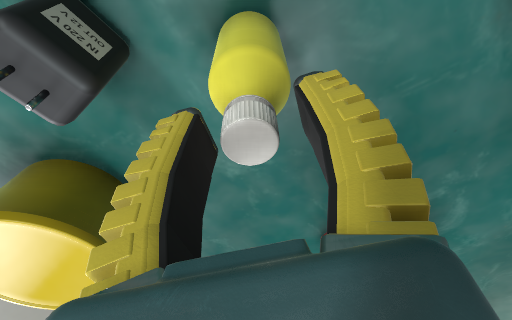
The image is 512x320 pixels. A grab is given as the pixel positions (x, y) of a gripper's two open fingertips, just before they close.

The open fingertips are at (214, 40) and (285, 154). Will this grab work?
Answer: Yes

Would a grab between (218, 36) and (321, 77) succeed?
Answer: No

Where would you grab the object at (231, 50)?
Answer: [[201, 97], [298, 98]]

